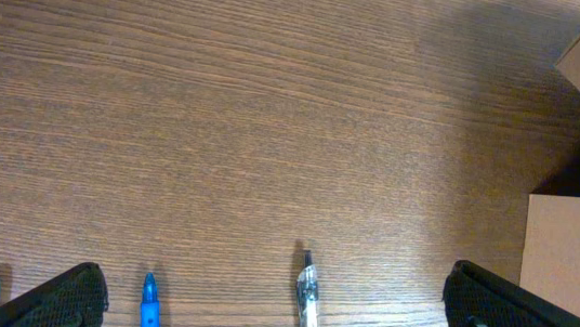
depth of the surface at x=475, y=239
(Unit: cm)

27.6 cm

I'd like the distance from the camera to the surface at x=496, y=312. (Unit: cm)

7.6 cm

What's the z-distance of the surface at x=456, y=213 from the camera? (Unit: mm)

273 mm

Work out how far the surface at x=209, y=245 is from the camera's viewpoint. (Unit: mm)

232 mm

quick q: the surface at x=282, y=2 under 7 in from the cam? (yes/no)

No

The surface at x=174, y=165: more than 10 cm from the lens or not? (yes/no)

Yes

